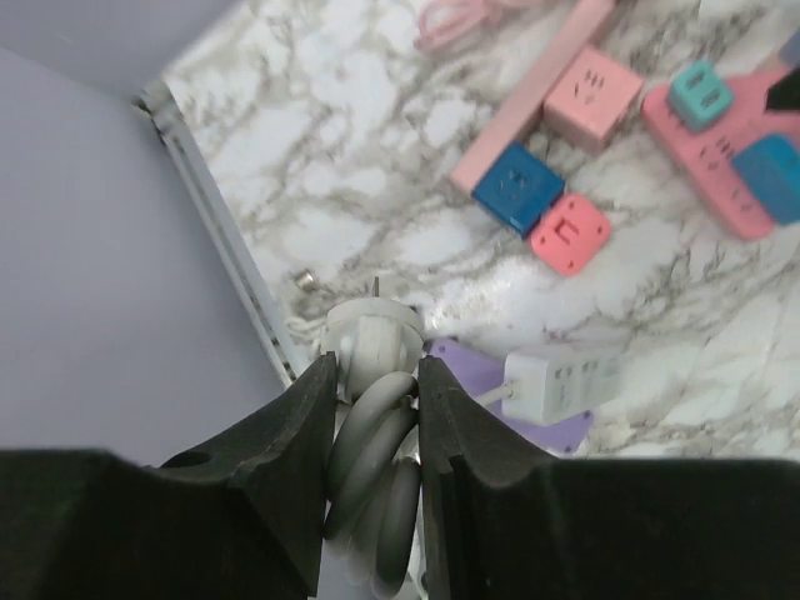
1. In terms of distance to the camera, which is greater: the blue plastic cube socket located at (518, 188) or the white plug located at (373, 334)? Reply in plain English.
That would be the blue plastic cube socket.
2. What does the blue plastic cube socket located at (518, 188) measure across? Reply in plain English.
It's about 6.2 cm across.
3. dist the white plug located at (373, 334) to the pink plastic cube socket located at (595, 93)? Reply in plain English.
Around 36.2 cm.
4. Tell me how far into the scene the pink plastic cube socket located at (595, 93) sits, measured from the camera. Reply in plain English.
I'd estimate 40.6 cm.
